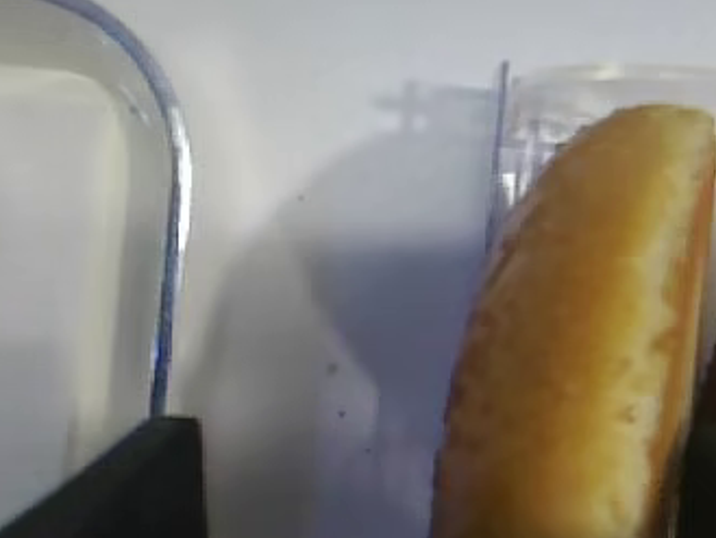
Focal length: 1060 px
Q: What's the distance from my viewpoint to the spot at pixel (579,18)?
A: 19.2 cm
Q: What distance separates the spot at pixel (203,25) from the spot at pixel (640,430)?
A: 12.7 cm
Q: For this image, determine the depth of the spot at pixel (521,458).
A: 10.2 cm
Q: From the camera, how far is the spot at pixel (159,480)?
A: 10.5 cm
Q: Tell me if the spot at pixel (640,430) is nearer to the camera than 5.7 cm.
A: nope
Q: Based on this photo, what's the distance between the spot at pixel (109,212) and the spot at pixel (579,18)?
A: 9.3 cm
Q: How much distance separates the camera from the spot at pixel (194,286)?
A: 19.7 cm
